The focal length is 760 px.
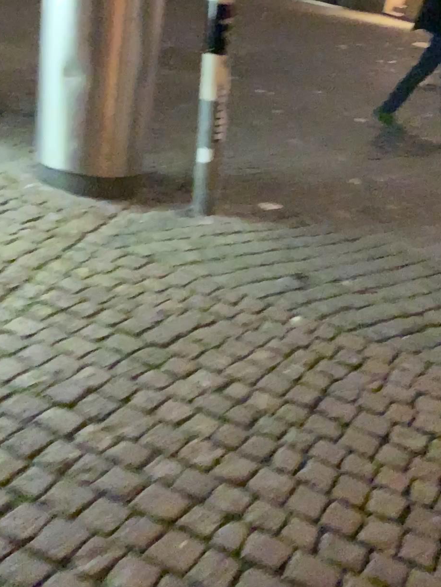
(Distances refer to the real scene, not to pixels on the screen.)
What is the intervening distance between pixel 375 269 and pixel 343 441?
54.0 inches

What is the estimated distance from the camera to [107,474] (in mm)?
1887

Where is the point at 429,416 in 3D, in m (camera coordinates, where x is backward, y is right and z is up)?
(-2.32, 0.65, -0.38)

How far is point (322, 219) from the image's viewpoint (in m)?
3.91

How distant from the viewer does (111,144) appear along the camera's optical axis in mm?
3543

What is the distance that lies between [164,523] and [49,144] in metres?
2.17

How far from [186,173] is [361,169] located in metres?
1.30

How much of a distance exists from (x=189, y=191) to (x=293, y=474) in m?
2.09

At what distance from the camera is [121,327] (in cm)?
255

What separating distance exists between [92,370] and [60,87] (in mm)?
1569

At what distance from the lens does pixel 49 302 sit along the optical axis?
2641 millimetres

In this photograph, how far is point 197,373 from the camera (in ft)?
7.73

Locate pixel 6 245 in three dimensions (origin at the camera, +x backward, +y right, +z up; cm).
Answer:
(-299, -82, 19)

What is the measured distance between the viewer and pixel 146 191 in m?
3.83

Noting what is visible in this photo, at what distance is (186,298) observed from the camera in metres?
2.81

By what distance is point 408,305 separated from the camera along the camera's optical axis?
10.00 feet

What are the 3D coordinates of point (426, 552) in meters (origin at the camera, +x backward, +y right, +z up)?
(-1.77, 0.49, -0.62)
